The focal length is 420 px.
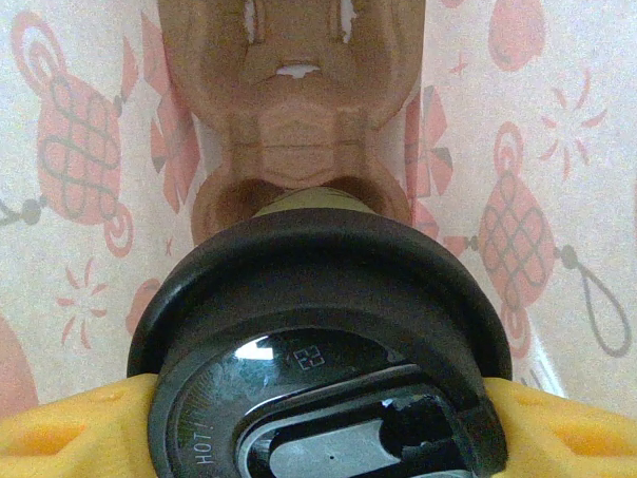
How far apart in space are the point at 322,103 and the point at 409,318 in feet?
0.424

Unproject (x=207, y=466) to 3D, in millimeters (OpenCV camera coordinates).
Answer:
(-23, 46, 84)

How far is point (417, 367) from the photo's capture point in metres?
0.072

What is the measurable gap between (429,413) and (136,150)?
0.124 metres

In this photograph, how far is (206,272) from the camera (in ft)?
0.261

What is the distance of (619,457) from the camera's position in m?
0.061

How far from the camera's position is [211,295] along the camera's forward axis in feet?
0.263

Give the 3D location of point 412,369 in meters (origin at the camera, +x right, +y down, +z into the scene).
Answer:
(0.017, 0.023, 0.073)

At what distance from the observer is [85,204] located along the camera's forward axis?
0.110 metres

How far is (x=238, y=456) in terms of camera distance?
0.081 m

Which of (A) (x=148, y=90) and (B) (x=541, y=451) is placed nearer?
(B) (x=541, y=451)

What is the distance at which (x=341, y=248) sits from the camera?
7.9 cm

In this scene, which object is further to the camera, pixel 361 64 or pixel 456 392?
pixel 361 64

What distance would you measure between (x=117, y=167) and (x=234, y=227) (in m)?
0.067

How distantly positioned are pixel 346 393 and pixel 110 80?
0.366ft

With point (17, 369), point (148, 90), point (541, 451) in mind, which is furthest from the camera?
point (148, 90)

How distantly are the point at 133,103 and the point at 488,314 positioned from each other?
0.127 metres

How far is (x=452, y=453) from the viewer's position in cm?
7.8

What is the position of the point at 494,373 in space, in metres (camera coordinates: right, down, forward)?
(0.039, 0.030, 0.092)

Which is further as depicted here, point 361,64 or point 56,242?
point 361,64

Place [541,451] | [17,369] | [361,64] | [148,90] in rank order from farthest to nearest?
[361,64], [148,90], [17,369], [541,451]

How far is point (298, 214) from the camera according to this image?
83mm

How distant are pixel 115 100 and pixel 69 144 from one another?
0.099 feet
